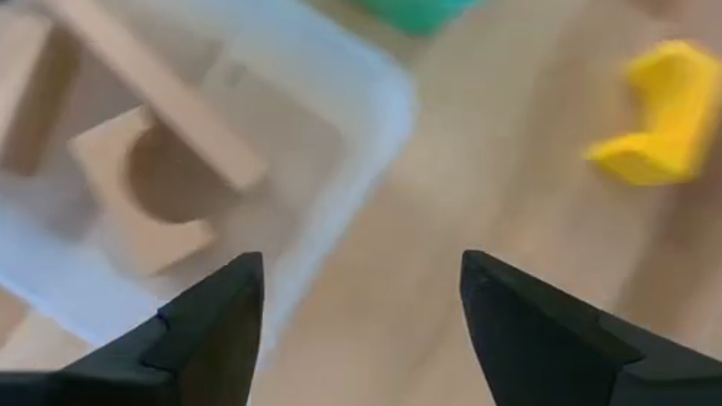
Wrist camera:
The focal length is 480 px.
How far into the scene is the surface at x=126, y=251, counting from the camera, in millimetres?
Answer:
Around 196 millimetres.
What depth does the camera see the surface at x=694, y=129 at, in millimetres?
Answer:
It's 221 millimetres away.
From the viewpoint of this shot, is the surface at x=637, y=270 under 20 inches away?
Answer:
yes
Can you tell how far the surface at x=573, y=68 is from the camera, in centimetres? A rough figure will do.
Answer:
The surface at x=573, y=68 sits about 24 centimetres away.
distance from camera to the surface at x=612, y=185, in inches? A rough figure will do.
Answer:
It's 9 inches away.
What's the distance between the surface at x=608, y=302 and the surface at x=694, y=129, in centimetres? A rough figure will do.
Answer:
About 9 centimetres apart.
